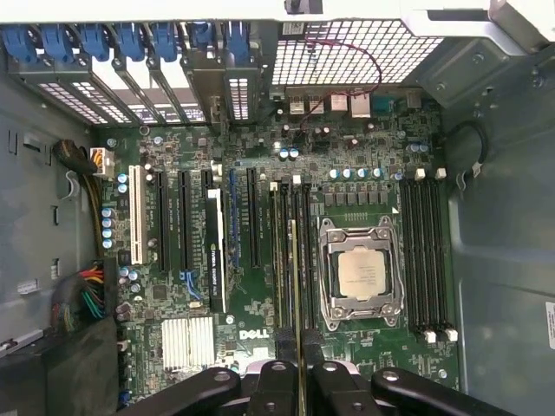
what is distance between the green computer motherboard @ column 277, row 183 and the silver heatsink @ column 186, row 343 162 millimetres.
